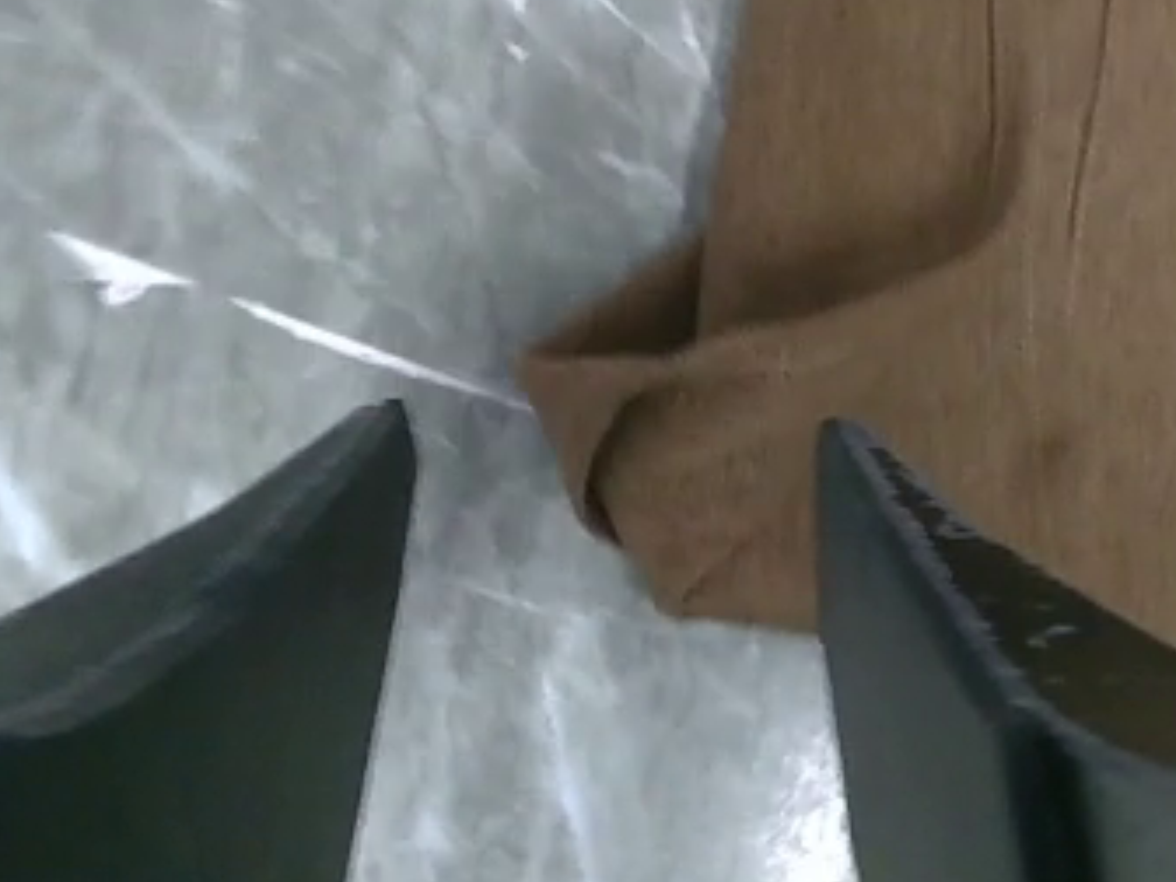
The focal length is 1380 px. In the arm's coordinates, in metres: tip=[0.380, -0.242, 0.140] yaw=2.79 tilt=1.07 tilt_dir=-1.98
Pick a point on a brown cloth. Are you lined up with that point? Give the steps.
Brown cloth: at (1100, 159)
Going straight down, the gripper lands at: (565, 492)
Error right in the picture ≈ 0.112 m
Error up in the picture ≈ 0.072 m
Picture right, in the arm's axes = (cos(yaw), sin(yaw)) = (cos(2.79), sin(2.79)) = (-0.939, 0.344)
Picture up, in the arm's axes = (-sin(yaw), cos(yaw)) = (-0.344, -0.939)
Move = error right * picture right + error up * picture up = 0.112 * (-0.939, 0.344) + 0.072 * (-0.344, -0.939) = (-0.130, -0.029) m
New position = tip + move = (0.380, -0.242) + (-0.130, -0.029) = (0.250, -0.271) m
Length of the move = sqrt((-0.130)^2 + (-0.029)^2) = 0.133 m
Lined up (within 0.02 m)? 0.133 >= 0.02, so no
